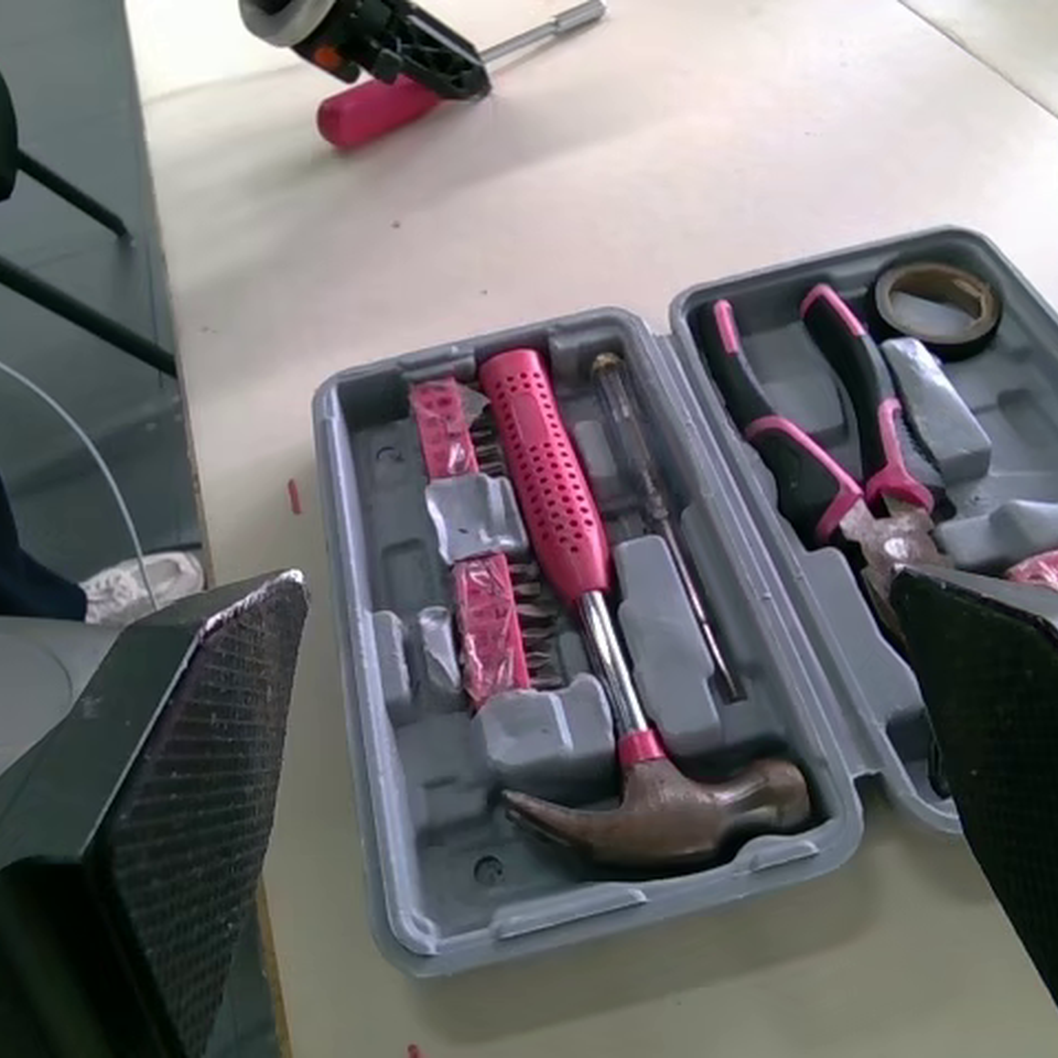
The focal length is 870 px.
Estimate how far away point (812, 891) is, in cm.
21.4
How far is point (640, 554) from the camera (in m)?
0.255
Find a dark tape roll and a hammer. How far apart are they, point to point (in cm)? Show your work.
Dark tape roll: at (935, 336), depth: about 29.7 cm
Hammer: at (554, 519), depth: about 26.1 cm
Gap in the image plane: about 14.6 cm
Depth gap = 29.7 - 26.1 = 3.6 cm
Total distance = sqrt(gap in the image plane^2 + depth gap^2) = sqrt(14.6^2 + 3.6^2) = 15.0 cm
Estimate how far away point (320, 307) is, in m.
0.357
